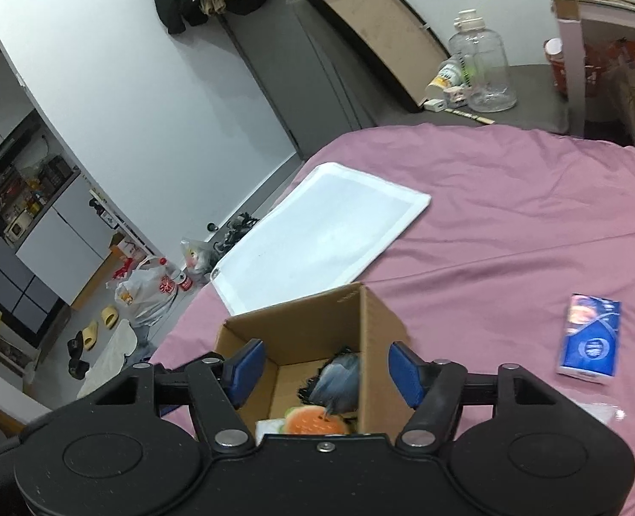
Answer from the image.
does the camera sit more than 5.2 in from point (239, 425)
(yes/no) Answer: no
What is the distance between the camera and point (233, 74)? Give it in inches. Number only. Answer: 52.8
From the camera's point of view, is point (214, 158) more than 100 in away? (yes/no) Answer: no
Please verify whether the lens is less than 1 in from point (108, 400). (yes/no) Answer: no
